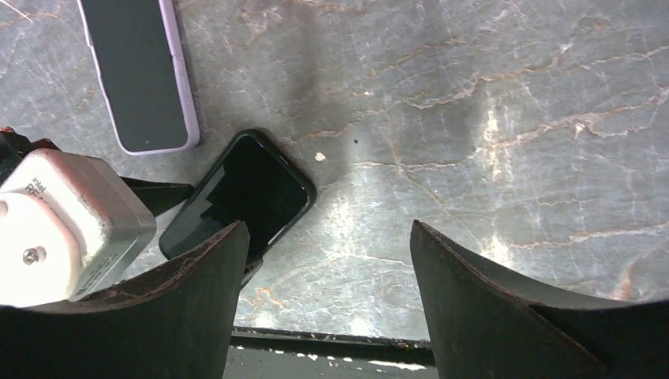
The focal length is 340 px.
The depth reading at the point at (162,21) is 24 centimeters.
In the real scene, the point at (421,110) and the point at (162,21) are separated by 19 centimeters, point to point.
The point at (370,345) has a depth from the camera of 28 centimeters.
